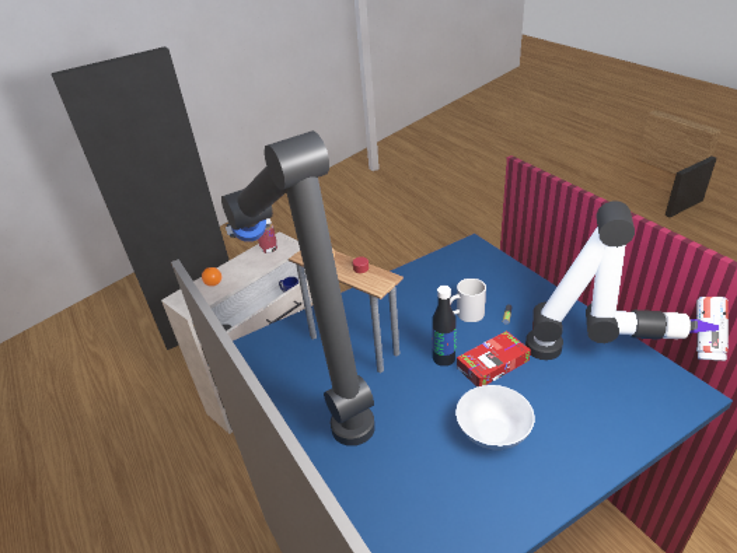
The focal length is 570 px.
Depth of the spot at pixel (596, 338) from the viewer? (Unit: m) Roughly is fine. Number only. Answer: 1.4
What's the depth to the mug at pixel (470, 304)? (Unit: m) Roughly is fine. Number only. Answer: 1.6
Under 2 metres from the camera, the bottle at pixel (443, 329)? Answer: yes
